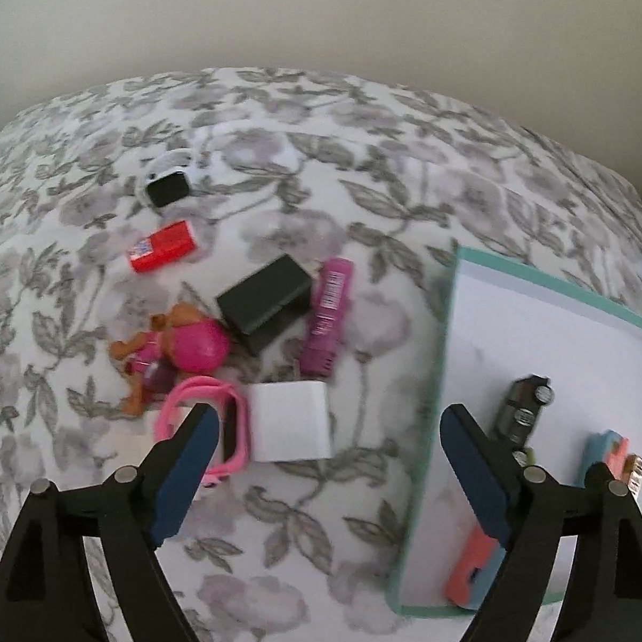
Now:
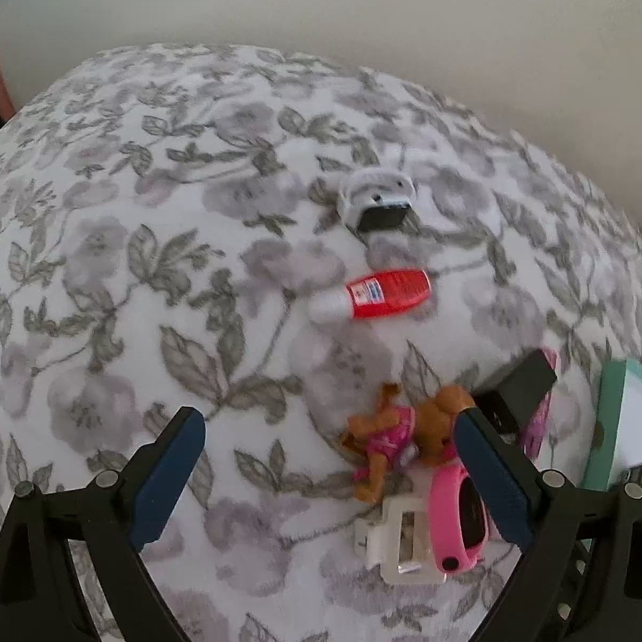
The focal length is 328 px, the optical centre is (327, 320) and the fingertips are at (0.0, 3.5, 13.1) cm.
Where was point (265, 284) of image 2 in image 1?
[89, 266]
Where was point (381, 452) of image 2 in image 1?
[138, 371]
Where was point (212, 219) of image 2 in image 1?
[66, 230]
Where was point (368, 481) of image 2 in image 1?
[132, 397]
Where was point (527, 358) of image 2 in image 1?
[265, 268]
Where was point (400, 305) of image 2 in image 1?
[166, 252]
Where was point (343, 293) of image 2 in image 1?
[126, 256]
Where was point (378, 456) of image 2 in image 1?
[137, 375]
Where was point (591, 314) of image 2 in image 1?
[424, 218]
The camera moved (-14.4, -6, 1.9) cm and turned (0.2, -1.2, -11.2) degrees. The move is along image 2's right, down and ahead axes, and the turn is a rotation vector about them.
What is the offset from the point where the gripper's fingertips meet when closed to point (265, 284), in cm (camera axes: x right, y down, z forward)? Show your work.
In image 1: (89, 266)
Lens distortion: too large to triangulate
Estimated depth ≈ 20.7 cm
Right of the camera ≈ -4.0 cm
Down from the camera ≈ -2.4 cm
From the fingertips = (right, down, depth) - fingertips = (-4.0, -2.4, 20.7) - (0.0, 3.5, 13.1) = (-4.0, -5.9, 7.6) cm
Between the fingers? no
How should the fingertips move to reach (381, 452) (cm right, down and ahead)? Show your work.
In image 1: (138, 371)
Lens distortion: too large to triangulate
Estimated depth ≈ 15.9 cm
Right of the camera ≈ 2.8 cm
Down from the camera ≈ 6.8 cm
From the fingertips = (right, down, depth) - fingertips = (2.8, 6.8, 15.9) - (0.0, 3.5, 13.1) = (2.8, 3.3, 2.8) cm
Between the fingers? no
